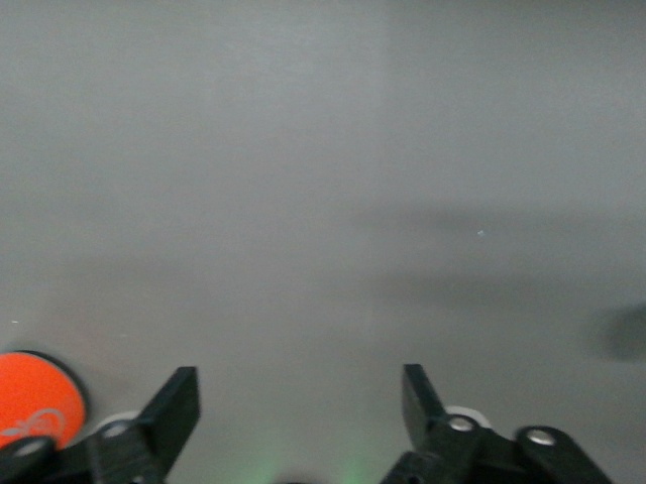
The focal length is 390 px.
Tell me the distance from the camera to pixel (57, 391). Report lengths in inches. Just the number. -> 24.2
Find the orange can. Give the pixel, then the depth in inches. -> (31, 398), 24.0 inches
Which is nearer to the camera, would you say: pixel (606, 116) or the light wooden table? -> Light wooden table not visible.
